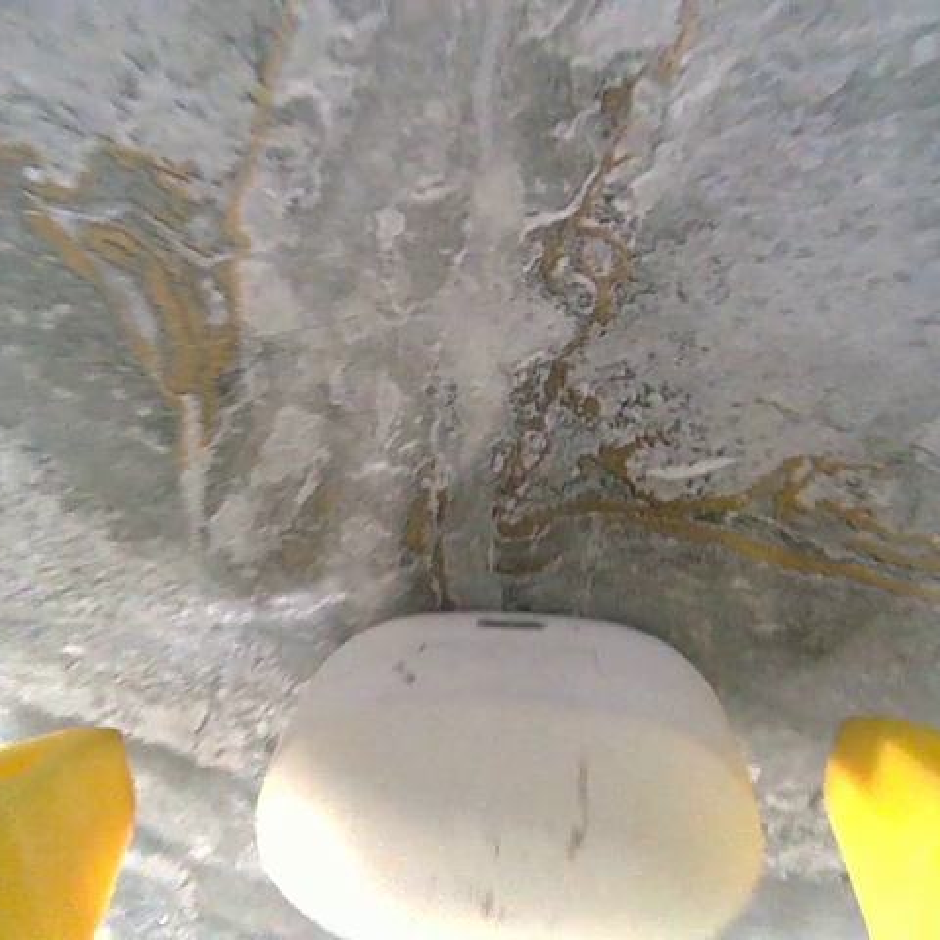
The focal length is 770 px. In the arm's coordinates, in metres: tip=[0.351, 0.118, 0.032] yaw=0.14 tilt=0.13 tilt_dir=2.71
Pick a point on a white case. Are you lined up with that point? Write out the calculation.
White case: at (510, 774)
Going straight down, the gripper lands at: (481, 760)
Gap right in the picture ≈ 0.005 m
Gap up in the picture ≈ 0.005 m
Picture right, in the arm's axes = (cos(yaw), sin(yaw)) = (cos(0.14), sin(0.14)) = (0.990, 0.140)
Picture up, in the arm's axes = (-sin(yaw), cos(yaw)) = (-0.140, 0.990)
Move = gap right × picture right + gap up × picture up = 0.005 × (0.990, 0.140) + 0.005 × (-0.140, 0.990) = (0.004, 0.006) m
New position = tip + move = (0.351, 0.118) + (0.004, 0.006) = (0.355, 0.124) m
Length of the move = √(0.004² + 0.006²) = 0.007 m
Lined up (within 0.02 m)? 0.007 < 0.02, so yes
